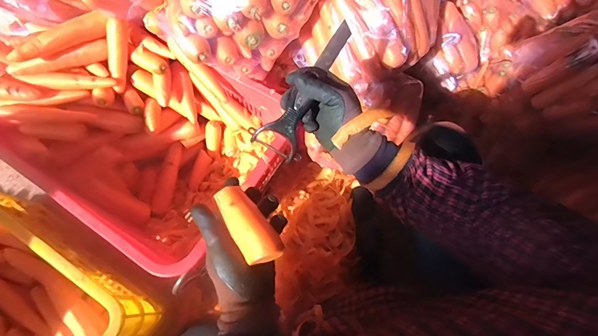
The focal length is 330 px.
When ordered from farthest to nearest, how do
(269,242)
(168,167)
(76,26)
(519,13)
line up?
(519,13)
(168,167)
(76,26)
(269,242)

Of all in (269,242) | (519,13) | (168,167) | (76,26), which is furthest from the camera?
(519,13)

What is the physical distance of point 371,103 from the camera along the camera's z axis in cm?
68.3

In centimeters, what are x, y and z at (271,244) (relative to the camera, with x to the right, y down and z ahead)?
(-3.1, 8.7, 37.4)

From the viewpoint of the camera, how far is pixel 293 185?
90.5 centimetres

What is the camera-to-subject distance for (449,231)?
0.402 m

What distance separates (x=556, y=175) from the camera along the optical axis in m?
0.730

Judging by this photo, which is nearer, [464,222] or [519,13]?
[464,222]

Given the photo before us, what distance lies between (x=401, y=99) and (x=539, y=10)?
25.92 inches

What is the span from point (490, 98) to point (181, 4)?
0.757 metres

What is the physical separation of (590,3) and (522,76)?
0.301 meters

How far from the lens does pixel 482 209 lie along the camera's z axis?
379 millimetres

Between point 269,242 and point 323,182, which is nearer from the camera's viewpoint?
point 269,242

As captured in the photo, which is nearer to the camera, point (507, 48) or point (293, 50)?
point (293, 50)

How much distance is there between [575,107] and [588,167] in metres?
0.141

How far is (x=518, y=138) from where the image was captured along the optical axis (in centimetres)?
81.3

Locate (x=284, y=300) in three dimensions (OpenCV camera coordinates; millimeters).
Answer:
(-33, 296, 734)

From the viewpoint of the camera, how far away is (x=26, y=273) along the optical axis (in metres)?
0.714

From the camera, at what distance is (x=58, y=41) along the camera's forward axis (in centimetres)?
65.8

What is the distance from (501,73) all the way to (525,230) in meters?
0.657

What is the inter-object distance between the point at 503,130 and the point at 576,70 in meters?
0.186

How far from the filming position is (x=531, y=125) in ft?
2.680

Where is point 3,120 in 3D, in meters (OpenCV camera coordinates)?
(-0.617, -0.099, 0.685)
